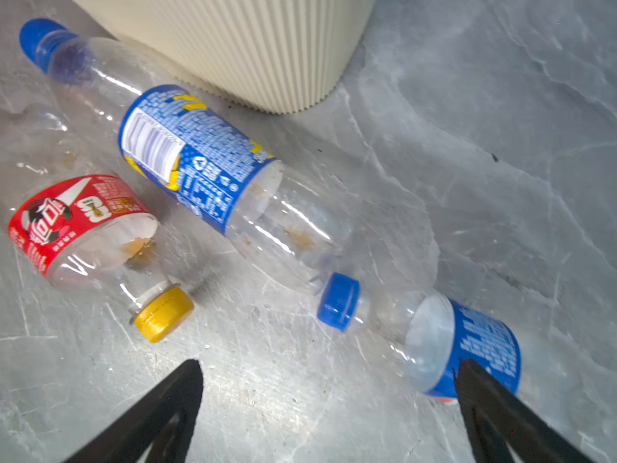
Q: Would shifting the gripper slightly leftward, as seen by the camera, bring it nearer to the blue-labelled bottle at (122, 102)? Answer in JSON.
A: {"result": "yes"}
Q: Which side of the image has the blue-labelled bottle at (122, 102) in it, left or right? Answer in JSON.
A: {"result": "left"}
